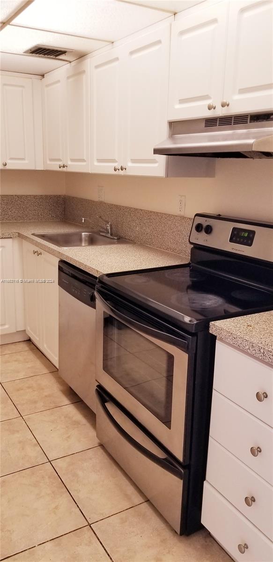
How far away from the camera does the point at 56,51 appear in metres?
2.62

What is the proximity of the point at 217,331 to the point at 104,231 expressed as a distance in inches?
76.5

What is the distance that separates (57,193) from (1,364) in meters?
1.64

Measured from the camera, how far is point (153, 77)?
6.73 feet

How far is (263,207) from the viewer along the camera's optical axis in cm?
192

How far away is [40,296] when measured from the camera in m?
3.00

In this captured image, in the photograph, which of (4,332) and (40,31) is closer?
(40,31)

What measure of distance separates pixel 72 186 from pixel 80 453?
93.8 inches

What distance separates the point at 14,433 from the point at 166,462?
103cm

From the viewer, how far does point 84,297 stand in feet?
7.41

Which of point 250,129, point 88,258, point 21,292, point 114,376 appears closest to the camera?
point 250,129

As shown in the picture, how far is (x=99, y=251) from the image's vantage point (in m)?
2.59

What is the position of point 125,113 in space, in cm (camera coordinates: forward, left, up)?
(231, 6, 88)

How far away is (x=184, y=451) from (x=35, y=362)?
1.84m

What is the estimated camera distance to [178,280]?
6.47 ft

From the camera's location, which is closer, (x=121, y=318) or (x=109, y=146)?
(x=121, y=318)

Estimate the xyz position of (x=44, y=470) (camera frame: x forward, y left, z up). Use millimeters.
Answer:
(2062, 432, -895)

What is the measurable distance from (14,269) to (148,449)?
1.98 m

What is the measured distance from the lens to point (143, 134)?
2178 mm

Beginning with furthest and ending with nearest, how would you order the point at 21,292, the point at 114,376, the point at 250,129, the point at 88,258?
1. the point at 21,292
2. the point at 88,258
3. the point at 114,376
4. the point at 250,129

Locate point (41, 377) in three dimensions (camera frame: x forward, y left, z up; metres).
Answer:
(2.94, 0.64, -0.65)

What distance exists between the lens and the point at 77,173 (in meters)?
3.72

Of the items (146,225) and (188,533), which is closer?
(188,533)
